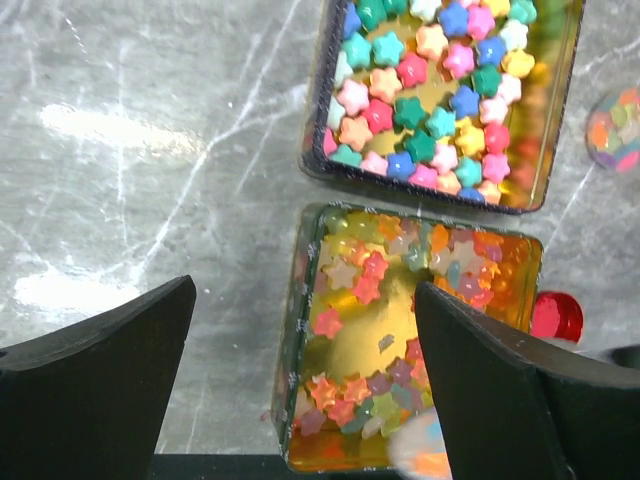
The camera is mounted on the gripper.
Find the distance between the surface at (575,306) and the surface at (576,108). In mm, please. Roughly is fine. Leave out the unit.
177

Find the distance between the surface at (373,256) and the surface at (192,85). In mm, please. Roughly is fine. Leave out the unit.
170

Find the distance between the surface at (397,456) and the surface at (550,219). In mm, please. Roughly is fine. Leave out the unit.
265

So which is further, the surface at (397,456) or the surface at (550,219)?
surface at (550,219)

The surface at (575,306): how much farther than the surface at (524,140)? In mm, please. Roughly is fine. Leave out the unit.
50

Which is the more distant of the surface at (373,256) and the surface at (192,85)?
surface at (373,256)

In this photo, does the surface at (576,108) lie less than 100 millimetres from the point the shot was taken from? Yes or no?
no

